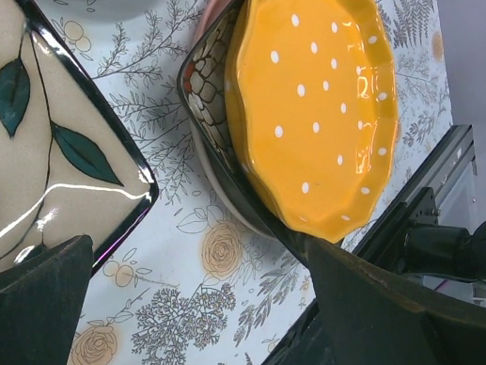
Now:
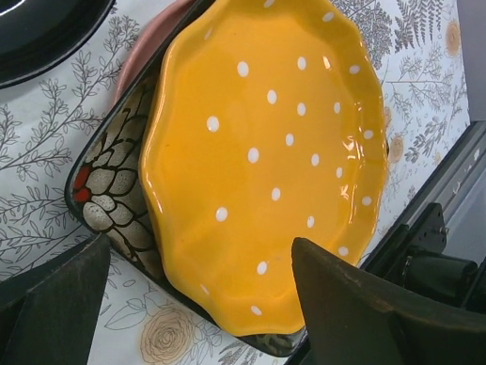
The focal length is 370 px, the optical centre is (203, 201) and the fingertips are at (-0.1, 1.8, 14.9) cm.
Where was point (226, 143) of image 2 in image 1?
[282, 75]
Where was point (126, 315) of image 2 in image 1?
[193, 221]
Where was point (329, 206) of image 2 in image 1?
[353, 150]
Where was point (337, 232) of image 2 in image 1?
[359, 175]
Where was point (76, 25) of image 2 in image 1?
out of view
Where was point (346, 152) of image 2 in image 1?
[365, 108]
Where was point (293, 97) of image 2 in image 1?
[328, 52]
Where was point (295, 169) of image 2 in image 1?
[329, 112]
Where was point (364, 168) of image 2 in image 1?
[379, 124]
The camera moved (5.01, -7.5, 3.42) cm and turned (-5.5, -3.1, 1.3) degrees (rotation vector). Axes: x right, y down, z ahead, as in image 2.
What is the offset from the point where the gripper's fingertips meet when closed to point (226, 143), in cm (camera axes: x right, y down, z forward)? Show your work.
Same point in image 1: (282, 75)
Lens distortion: small
With the camera's turn undone = (282, 75) rotated by (5.5, 3.1, -1.3) degrees = (303, 30)
Disparity in y = 30 - 143 = -113 px
Pixels from centre = 30 - 201 = -171 px
Depth = (focal length * move down - pixels from centre * move ahead) / disparity = (370 * (-7.5) - (-171) * 3.42) / (-113) = (-2775 - (-584.82)) / (-113) = -2190.18 / (-113) = 19.4 cm
Right of the camera = (x - centre x) * depth / focal length = (226 - 203) * 19.4 / 370 = 1.2 cm
Down from the camera = (y - centre y) * depth / focal length = (143 - 201) * 19.4 / 370 = -3.0 cm
Offset = (right, down, depth) - fingertips = (1.2, -3.0, 19.4) - (-0.1, 1.8, 14.9) = (1.3, -4.8, 4.5) cm
If I closed now, would that point be between the fingertips? no
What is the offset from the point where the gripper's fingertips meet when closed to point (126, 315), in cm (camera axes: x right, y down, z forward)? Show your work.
Same point in image 1: (193, 221)
Lens distortion: small
With the camera's turn undone = (193, 221) rotated by (5.5, 3.1, -1.3) degrees = (213, 185)
Disparity in y = 185 - 315 = -130 px
Pixels from centre = 185 - 201 = -16 px
Depth = (focal length * move down - pixels from centre * move ahead) / disparity = (370 * (-7.5) - (-16) * 3.42) / (-130) = (-2775 - (-54.72)) / (-130) = -2720.28 / (-130) = 20.9 cm
Right of the camera = (x - centre x) * depth / focal length = (126 - 203) * 20.9 / 370 = -4.3 cm
Down from the camera = (y - centre y) * depth / focal length = (315 - 201) * 20.9 / 370 = 6.4 cm
Offset = (right, down, depth) - fingertips = (-4.3, 6.4, 20.9) - (-0.1, 1.8, 14.9) = (-4.2, 4.6, 6.0) cm
If I closed now, would that point be between the fingertips? no
